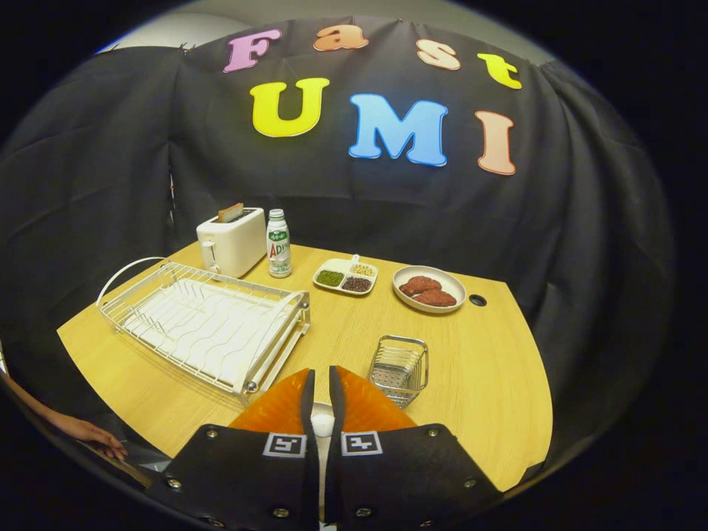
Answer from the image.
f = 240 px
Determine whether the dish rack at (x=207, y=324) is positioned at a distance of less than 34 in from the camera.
yes

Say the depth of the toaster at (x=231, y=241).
approx. 53.2 cm

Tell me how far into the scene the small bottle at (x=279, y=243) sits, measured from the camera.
approx. 57.7 cm

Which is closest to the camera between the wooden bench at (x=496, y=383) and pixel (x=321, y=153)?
the wooden bench at (x=496, y=383)

